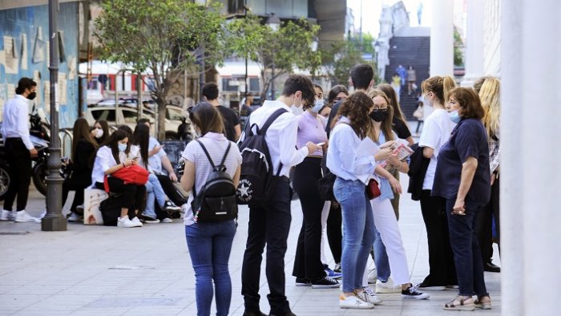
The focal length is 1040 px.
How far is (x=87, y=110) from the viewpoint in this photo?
92.3 feet

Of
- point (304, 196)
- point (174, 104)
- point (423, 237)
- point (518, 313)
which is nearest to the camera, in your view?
point (518, 313)

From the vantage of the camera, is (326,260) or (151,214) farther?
(151,214)

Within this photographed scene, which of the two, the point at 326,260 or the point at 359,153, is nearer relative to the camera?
the point at 359,153

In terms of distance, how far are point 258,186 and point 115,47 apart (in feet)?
44.0

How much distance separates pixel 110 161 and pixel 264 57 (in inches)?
1096

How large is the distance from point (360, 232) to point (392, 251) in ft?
2.53

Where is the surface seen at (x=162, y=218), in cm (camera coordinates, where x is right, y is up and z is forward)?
(-173, -88, 1527)

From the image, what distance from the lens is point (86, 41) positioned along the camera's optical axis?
88.6 ft

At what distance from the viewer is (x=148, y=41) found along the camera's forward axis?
65.5 ft

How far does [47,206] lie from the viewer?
13.6 metres

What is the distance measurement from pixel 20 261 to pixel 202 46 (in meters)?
10.6

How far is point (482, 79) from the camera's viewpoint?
31.2 feet

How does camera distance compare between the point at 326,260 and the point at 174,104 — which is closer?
the point at 326,260

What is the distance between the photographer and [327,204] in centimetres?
987

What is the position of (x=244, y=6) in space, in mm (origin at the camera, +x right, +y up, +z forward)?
(-1398, 5793, 40031)

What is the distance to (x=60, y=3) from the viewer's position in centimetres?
2378

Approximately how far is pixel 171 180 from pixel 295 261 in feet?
20.1

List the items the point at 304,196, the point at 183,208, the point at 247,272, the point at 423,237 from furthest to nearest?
the point at 183,208 → the point at 423,237 → the point at 304,196 → the point at 247,272

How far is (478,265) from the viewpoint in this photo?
27.2ft

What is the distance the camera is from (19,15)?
2178 centimetres

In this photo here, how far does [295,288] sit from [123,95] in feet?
127

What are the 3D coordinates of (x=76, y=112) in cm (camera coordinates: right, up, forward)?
(-513, 114, 2625)
